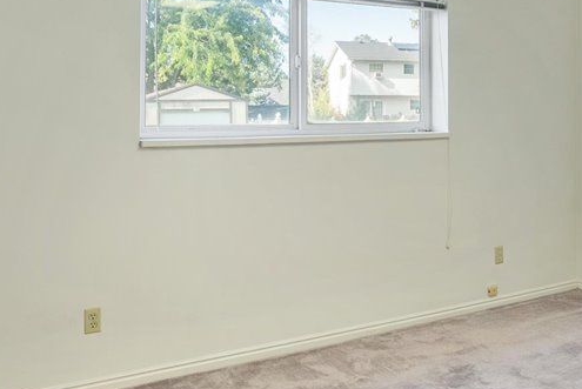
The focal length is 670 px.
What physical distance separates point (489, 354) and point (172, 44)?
7.43ft

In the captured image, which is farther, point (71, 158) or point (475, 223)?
point (475, 223)

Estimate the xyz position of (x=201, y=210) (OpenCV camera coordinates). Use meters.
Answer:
(-0.40, 0.07, 3.53)

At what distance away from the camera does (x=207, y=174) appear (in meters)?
3.52

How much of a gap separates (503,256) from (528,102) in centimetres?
106

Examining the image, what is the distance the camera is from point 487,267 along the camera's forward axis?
429 centimetres

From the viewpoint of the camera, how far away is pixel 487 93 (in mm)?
4164

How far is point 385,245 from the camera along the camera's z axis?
3.96m

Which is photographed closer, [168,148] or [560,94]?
[168,148]

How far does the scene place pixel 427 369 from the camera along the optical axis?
336cm

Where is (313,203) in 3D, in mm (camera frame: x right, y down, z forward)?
(142, 44, 3749)

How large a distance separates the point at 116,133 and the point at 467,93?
2.05 m

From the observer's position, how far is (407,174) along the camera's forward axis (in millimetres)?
3974

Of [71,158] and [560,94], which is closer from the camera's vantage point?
[71,158]

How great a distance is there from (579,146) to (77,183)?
10.5ft

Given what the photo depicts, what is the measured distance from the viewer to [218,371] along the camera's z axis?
3574mm

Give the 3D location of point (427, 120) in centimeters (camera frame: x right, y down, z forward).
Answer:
(86, -47, 415)

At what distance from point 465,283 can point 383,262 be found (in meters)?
0.64

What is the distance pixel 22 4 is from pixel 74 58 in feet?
0.97

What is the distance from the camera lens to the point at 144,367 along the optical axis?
351 cm

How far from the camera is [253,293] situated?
3670 mm
